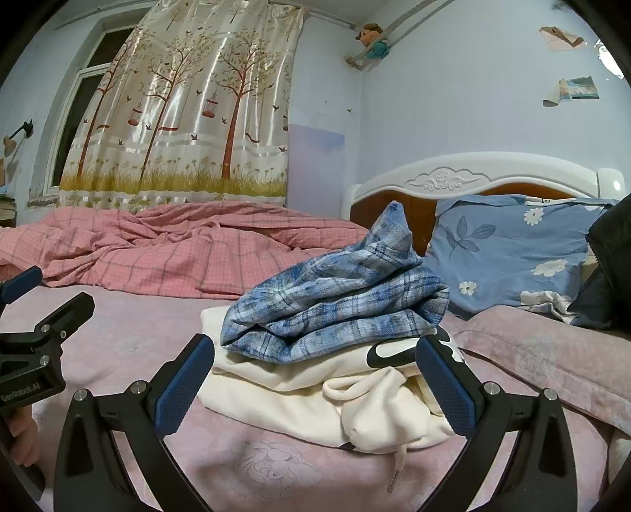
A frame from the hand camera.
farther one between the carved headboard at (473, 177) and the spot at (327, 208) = the spot at (327, 208)
